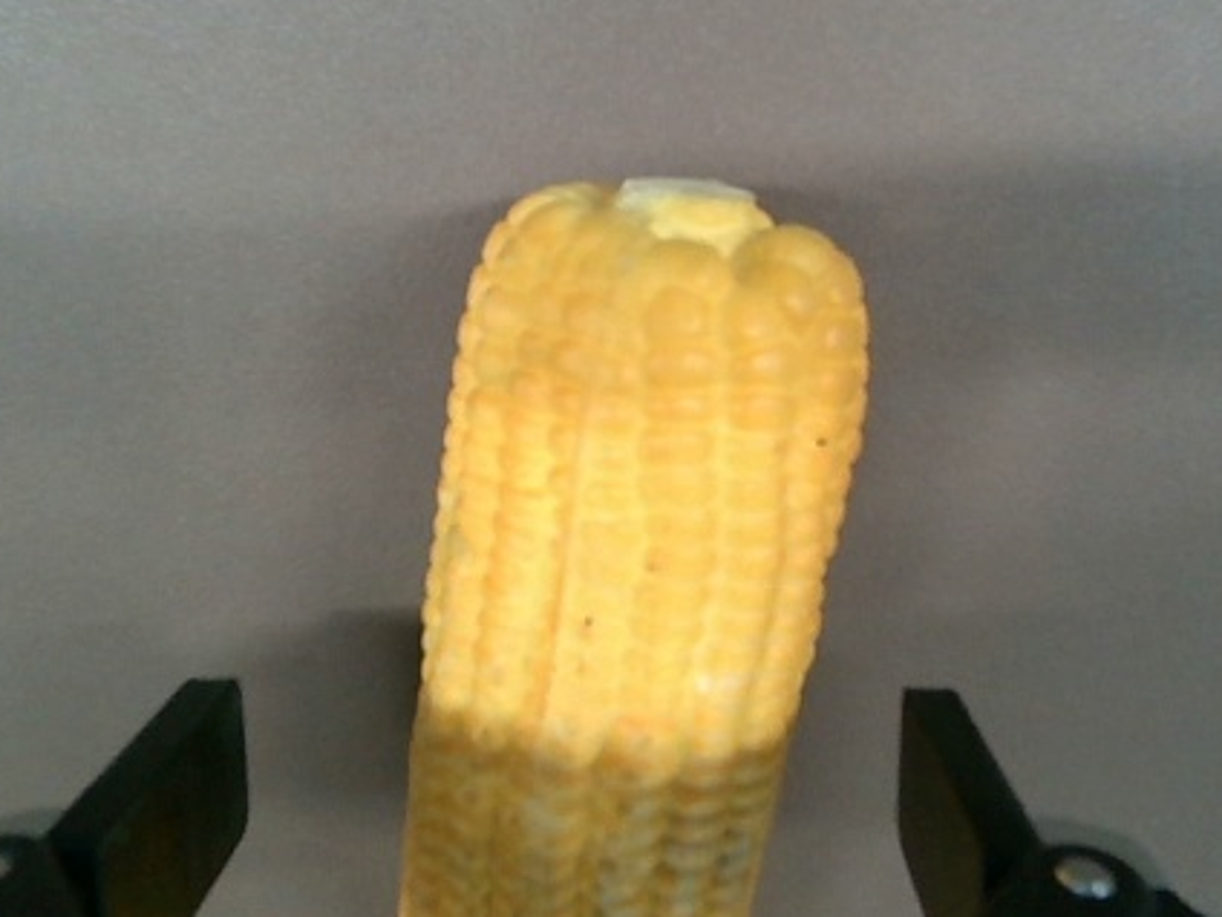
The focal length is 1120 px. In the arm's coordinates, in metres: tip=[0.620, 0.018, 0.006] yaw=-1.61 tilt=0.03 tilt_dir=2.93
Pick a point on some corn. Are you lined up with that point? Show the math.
Corn: pixel (658, 390)
Where the gripper would land: (582, 713)
Error right in the image: about 0.012 m
Error up in the image: about 0.057 m
Image right, in the arm's axes = (cos(yaw), sin(yaw)) = (cos(-1.61), sin(-1.61)) = (-0.039, -0.999)
Image up, in the arm's axes = (-sin(yaw), cos(yaw)) = (0.999, -0.039)
Move = error right * image right + error up * image up = 0.012 * (-0.039, -0.999) + 0.057 * (0.999, -0.039) = (0.056, -0.014) m
New position = tip + move = (0.620, 0.018) + (0.056, -0.014) = (0.676, 0.004) m
Length of the move = sqrt(0.056^2 + (-0.014)^2) = 0.058 m
Lined up (within 0.02 m)? 0.058 >= 0.02, so no
